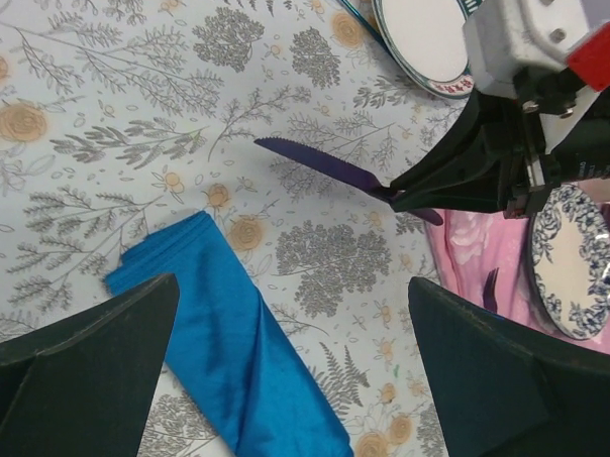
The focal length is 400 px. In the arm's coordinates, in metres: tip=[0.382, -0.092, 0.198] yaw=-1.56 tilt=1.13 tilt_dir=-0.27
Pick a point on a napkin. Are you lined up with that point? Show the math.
Napkin: pixel (232, 358)
Where the gripper would land, going straight down: (181, 296)
Offset right in the image ≈ 0.043 m
Offset up in the image ≈ -0.046 m
Image right, in the arm's axes = (cos(yaw), sin(yaw)) = (cos(-1.56), sin(-1.56)) = (0.011, -1.000)
Image up, in the arm's axes = (-sin(yaw), cos(yaw)) = (1.000, 0.011)
Move = offset right · image right + offset up · image up = 0.043 · (0.011, -1.000) + (-0.046) · (1.000, 0.011) = (-0.046, -0.044) m
Goal = tip + move = (0.382, -0.092) + (-0.046, -0.044) = (0.336, -0.136) m
Length of the move = √((-0.046)² + (-0.044)²) = 0.064 m
Lined up (within 0.02 m)? 0.064 ≥ 0.02, so no
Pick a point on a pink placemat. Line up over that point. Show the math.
Pink placemat: pixel (475, 243)
Where the gripper would land, going straight down: (181, 296)
Offset right in the image ≈ 0.338 m
Offset up in the image ≈ 0.066 m
Image right, in the arm's axes = (cos(yaw), sin(yaw)) = (cos(-1.56), sin(-1.56)) = (0.011, -1.000)
Image up, in the arm's axes = (-sin(yaw), cos(yaw)) = (1.000, 0.011)
Move = offset right · image right + offset up · image up = 0.338 · (0.011, -1.000) + 0.066 · (1.000, 0.011) = (0.070, -0.337) m
Goal = tip + move = (0.382, -0.092) + (0.070, -0.337) = (0.452, -0.429) m
Length of the move = √(0.070² + (-0.337)²) = 0.344 m
Lined up to begin with (within 0.02 m)? 0.344 ≥ 0.02, so no
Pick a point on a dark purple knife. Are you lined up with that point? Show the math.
Dark purple knife: pixel (350, 175)
Where the gripper would land, going straight down: (181, 296)
Offset right in the image ≈ 0.101 m
Offset up in the image ≈ 0.088 m
Image right, in the arm's axes = (cos(yaw), sin(yaw)) = (cos(-1.56), sin(-1.56)) = (0.011, -1.000)
Image up, in the arm's axes = (-sin(yaw), cos(yaw)) = (1.000, 0.011)
Move = offset right · image right + offset up · image up = 0.101 · (0.011, -1.000) + 0.088 · (1.000, 0.011) = (0.089, -0.100) m
Goal = tip + move = (0.382, -0.092) + (0.089, -0.100) = (0.471, -0.192) m
Length of the move = √(0.089² + (-0.100)²) = 0.134 m
Lined up (within 0.02 m)? 0.134 ≥ 0.02, so no
